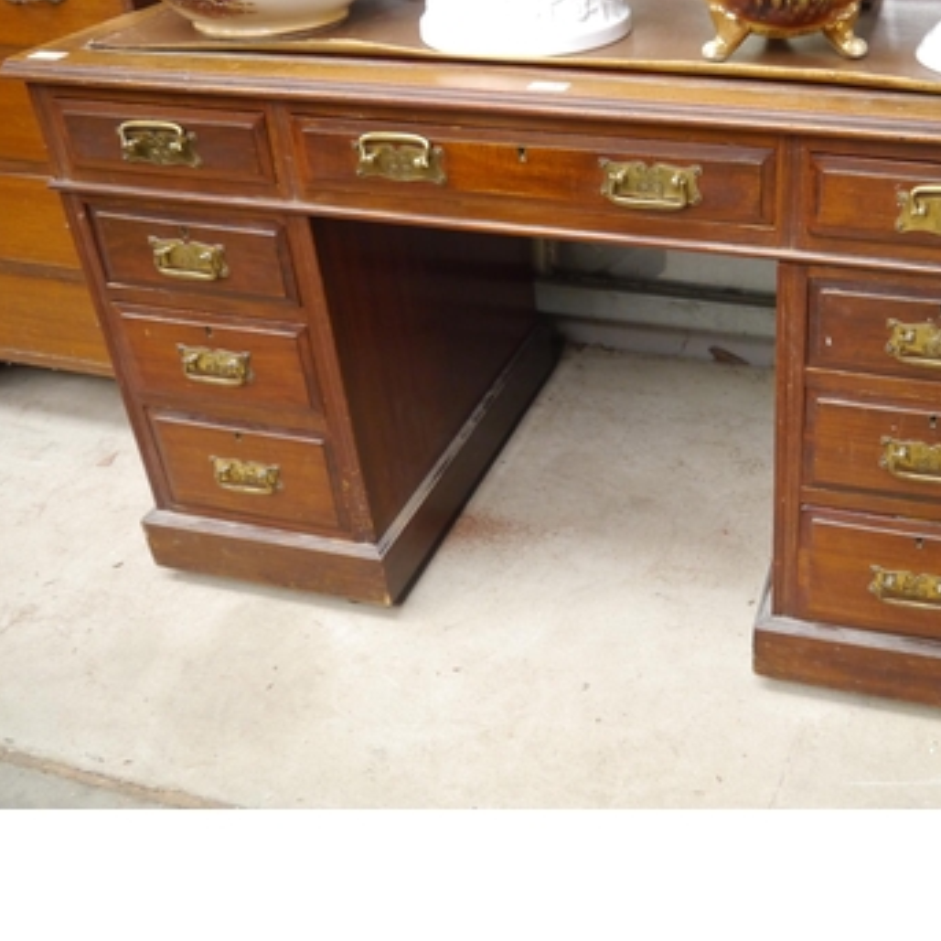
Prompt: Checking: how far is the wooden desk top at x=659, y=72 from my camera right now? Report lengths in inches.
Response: 69.6 in

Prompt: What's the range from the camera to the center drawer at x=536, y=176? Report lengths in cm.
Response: 178.0 cm

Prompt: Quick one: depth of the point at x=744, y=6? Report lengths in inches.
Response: 68.3 in

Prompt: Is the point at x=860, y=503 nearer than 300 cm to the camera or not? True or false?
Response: true

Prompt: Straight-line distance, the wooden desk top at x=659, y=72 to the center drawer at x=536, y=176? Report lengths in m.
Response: 0.175 m

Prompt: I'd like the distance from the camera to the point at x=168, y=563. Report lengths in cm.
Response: 225.0 cm

